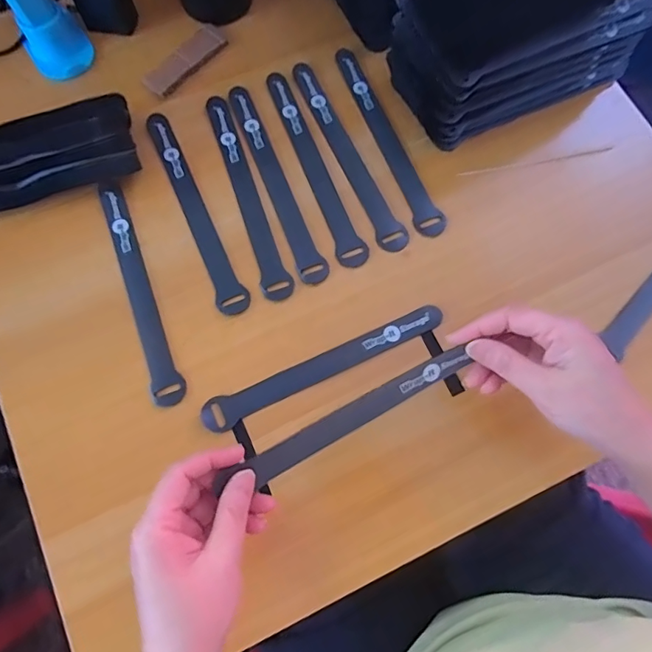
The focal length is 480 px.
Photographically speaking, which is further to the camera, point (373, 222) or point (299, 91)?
point (299, 91)

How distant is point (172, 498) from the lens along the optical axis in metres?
0.27

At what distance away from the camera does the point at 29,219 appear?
1.429 feet

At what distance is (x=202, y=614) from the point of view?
10.04 inches

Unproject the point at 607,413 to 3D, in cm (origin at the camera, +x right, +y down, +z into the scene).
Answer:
(16.7, 5.2, 28.4)

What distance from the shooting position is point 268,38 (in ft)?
1.54

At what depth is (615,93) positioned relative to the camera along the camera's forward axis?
1.503 ft

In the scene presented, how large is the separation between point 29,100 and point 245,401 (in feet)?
1.17

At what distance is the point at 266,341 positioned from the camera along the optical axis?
37.8 cm

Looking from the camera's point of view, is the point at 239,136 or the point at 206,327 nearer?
the point at 206,327

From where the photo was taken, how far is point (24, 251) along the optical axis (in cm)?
42.1

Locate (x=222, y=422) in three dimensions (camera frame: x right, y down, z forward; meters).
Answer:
(-0.077, 0.072, 0.356)

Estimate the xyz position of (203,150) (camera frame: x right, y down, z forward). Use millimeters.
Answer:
(-110, -158, 430)

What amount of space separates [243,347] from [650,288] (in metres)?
0.33

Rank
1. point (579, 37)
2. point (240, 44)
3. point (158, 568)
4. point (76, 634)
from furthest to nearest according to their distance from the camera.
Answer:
point (240, 44), point (579, 37), point (76, 634), point (158, 568)

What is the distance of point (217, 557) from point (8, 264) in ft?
1.03

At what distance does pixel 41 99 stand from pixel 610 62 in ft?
1.75

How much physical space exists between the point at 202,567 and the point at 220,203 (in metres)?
0.28

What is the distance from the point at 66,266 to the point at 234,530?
0.29 metres

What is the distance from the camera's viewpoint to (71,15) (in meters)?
0.48

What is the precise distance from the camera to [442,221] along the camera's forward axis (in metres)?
0.41

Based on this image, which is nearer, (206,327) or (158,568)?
(158,568)

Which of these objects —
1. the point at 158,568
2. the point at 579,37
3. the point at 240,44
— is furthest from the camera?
the point at 240,44
